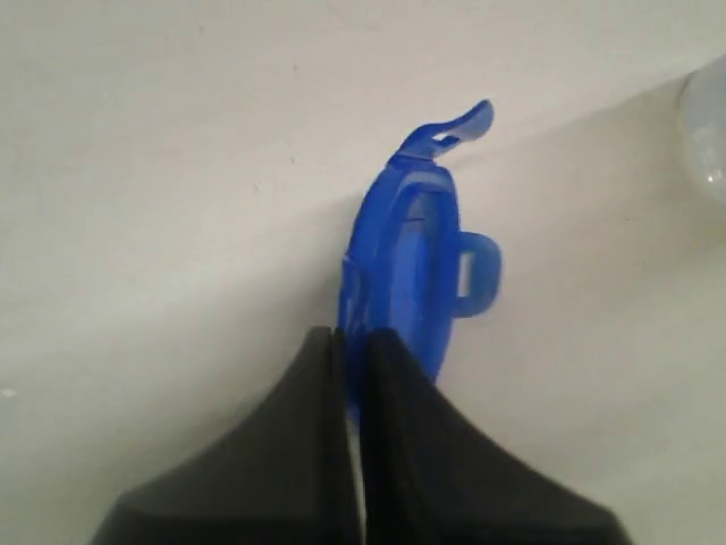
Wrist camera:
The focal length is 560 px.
Q1. Say the depth of point column 488, row 45. Use meters. Leave out the unit.
A1. 0.23

Q2. How far off is point column 565, row 212 from whoever took this picture, in meters? Leave out the unit.
A2. 0.22

Q3. Next, the distance between point column 159, row 352 and point column 355, row 206. Use meters. Leave out the unit.
A3. 0.09

Q4. Tell me the distance from the viewpoint to point column 693, row 59. Use meters. Leave out the unit.
A4. 0.23

Q5. How far is point column 197, row 378 from me, looking through this camera, in meters? Leave out the unit.
A5. 0.21

Q6. Can you tell how far point column 159, row 352 is from the camera, in meters? Leave out the unit.
A6. 0.21

